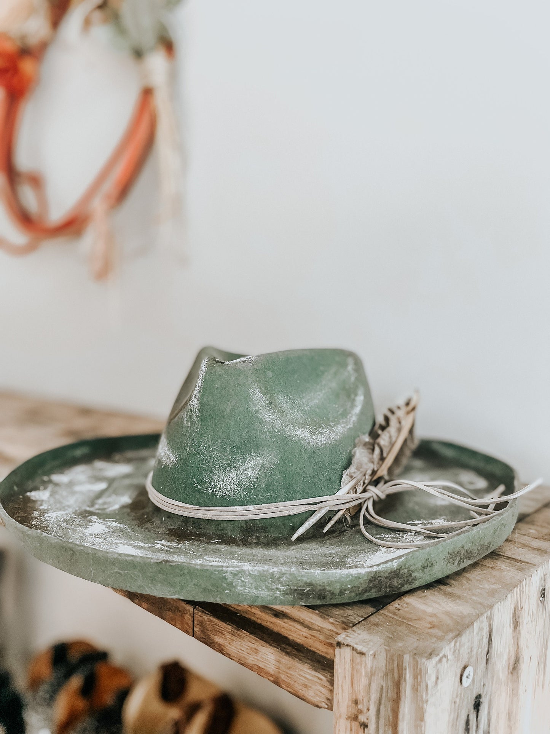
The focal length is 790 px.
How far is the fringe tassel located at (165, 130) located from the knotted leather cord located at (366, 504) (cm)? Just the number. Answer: 60.3
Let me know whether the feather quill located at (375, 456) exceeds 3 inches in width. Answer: No.
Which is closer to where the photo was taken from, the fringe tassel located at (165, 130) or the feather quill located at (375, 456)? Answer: feather quill
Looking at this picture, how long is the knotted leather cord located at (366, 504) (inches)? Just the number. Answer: 10.8
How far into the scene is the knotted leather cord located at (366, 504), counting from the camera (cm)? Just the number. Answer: 57.8
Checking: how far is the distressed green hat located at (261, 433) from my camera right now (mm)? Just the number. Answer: 557
